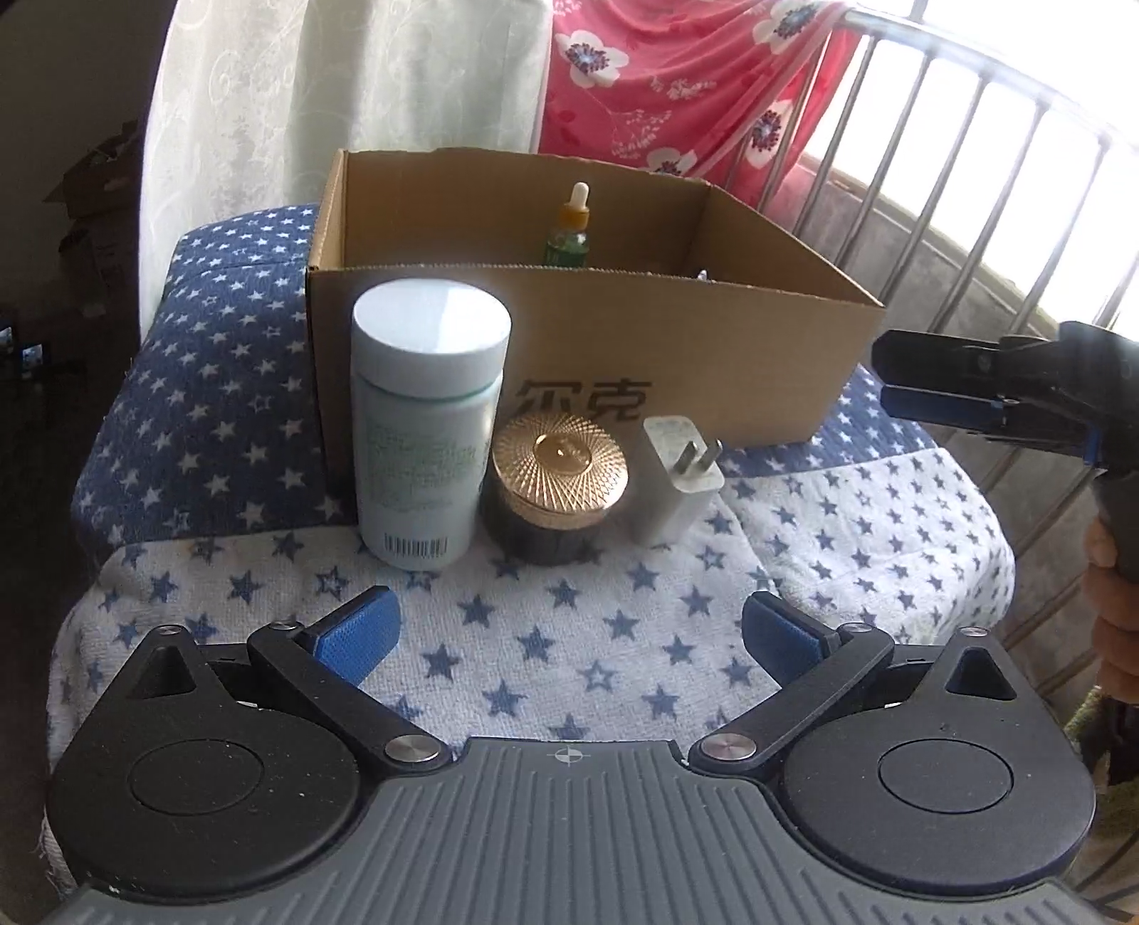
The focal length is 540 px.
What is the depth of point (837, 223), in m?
0.976
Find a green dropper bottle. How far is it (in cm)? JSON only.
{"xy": [567, 245], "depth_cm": 33.6}
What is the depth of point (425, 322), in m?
0.142
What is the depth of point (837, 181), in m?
0.940
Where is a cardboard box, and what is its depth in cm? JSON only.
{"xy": [753, 354], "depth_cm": 23.9}
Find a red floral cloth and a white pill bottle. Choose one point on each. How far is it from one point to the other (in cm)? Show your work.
Red floral cloth: pixel (658, 85), depth ≈ 102.8 cm
White pill bottle: pixel (428, 341), depth ≈ 13.6 cm
Difference across the image ≈ 93.3 cm
Depth difference = 102.8 − 13.6 = 89.2 cm
Total distance = √(difference across the image² + depth difference²) = √(93.3² + 89.2²) = 129.1 cm
